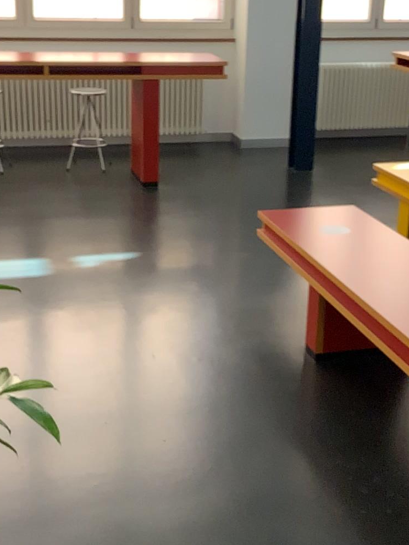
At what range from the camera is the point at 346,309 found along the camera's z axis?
3141mm

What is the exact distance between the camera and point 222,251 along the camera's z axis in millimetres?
4881

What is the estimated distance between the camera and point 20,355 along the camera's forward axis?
369cm

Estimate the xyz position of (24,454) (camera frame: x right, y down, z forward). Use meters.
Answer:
(-0.59, 0.59, 2.92)

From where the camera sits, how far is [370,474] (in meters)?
2.87

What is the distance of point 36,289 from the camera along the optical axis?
4.26 meters

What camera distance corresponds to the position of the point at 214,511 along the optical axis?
2667 mm

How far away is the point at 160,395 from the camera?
333 cm

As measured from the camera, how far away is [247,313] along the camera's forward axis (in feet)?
13.4

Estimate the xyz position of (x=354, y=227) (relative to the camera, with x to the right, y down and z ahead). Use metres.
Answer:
(0.66, -0.20, 3.86)

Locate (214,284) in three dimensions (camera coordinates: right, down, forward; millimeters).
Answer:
(48, 61, 4411)

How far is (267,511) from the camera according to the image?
8.78 feet
